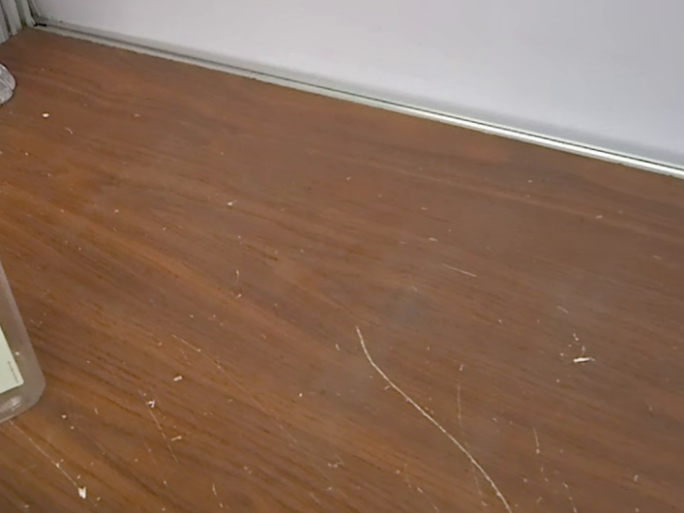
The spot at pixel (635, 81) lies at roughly 58 cm from the camera.
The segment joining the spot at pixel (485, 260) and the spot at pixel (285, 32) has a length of 30 cm.
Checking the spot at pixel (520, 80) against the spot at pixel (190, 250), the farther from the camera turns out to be the spot at pixel (520, 80).
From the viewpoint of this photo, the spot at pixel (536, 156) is 61 cm away.
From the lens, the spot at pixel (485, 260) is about 51 cm away.
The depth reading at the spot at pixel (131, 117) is 62 cm.
